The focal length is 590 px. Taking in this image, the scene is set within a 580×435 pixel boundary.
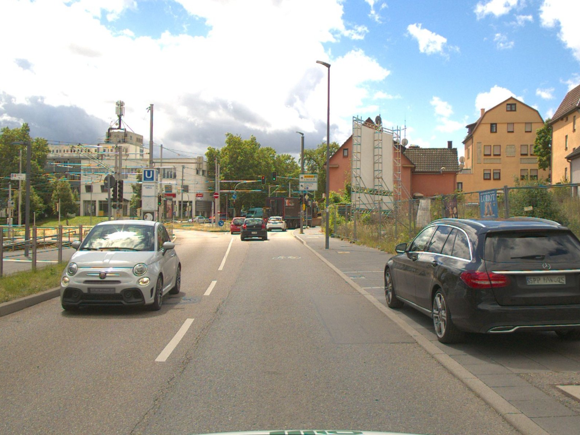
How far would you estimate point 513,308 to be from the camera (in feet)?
20.3

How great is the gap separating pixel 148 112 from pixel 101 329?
136ft

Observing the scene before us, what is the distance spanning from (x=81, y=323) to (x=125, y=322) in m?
0.66

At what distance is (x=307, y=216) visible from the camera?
68.2m

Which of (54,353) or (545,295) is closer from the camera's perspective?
(545,295)

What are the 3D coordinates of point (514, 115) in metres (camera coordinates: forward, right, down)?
(80.03, 30.66, -13.24)

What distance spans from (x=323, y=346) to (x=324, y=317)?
214 centimetres

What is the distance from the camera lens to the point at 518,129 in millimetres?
80092

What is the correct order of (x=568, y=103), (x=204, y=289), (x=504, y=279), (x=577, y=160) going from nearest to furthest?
1. (x=504, y=279)
2. (x=204, y=289)
3. (x=577, y=160)
4. (x=568, y=103)

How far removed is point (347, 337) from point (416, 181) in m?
61.4

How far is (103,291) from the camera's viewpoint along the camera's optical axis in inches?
379

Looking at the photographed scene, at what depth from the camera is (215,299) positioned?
38.3 feet

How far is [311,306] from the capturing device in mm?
10353

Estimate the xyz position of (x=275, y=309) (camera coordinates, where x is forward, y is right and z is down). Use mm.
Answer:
(10077, -246, 1508)

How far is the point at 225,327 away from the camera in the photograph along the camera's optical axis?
8.60m

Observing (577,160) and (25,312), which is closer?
(25,312)

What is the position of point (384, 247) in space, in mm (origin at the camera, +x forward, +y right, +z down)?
(24612, 3983, 1184)

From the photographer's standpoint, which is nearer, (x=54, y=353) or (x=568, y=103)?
(x=54, y=353)

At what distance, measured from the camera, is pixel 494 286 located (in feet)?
20.7

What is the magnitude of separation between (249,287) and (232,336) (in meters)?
5.78

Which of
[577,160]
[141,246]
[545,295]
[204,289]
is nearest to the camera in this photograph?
[545,295]

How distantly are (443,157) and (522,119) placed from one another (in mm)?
19636

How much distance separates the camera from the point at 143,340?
25.1 feet
